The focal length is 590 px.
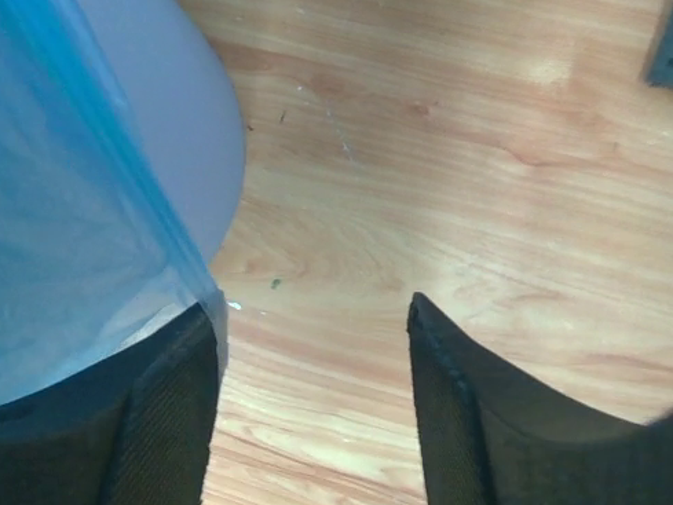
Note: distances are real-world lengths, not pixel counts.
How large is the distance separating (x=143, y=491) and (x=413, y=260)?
23.2 centimetres

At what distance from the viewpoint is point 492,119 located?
0.295 meters

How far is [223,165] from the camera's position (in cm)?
28.4

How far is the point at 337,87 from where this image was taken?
0.306 meters

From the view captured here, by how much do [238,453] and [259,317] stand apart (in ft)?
0.245

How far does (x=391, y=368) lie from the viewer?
0.309 m

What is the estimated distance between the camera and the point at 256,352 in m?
0.319

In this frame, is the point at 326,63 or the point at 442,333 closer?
the point at 442,333

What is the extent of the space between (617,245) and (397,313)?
114 mm

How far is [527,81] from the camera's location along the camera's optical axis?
292 millimetres

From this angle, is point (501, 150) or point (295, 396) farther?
point (295, 396)

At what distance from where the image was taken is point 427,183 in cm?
30.1

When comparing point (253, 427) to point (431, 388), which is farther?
point (253, 427)

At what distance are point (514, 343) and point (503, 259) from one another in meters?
0.043

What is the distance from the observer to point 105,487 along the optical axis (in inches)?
2.81

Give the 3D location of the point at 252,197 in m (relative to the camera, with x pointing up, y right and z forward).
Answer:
(0.030, -0.045, 0.316)

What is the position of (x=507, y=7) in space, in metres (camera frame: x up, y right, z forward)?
(0.123, 0.086, 0.291)

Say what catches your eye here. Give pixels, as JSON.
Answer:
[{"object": "bin wall", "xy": [164, 79]}]
